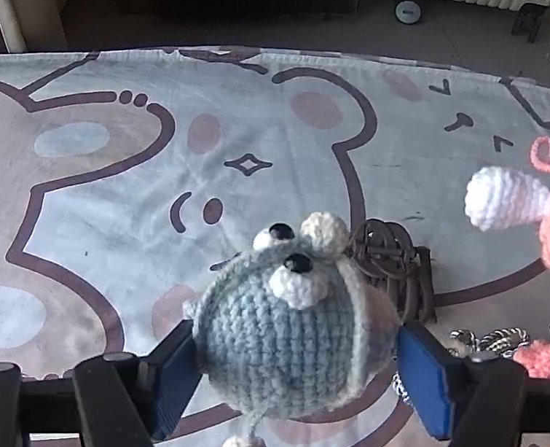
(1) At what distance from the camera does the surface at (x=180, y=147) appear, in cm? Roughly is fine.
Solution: approx. 44 centimetres
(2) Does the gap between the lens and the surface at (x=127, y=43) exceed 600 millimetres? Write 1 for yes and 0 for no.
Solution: 1
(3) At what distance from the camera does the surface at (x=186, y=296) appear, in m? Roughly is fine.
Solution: approx. 0.35 metres
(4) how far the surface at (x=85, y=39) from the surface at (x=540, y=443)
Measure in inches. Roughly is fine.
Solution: approx. 31 inches
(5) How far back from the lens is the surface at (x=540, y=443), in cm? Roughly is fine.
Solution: approx. 31 centimetres
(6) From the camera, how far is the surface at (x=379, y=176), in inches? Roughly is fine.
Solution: approx. 17 inches
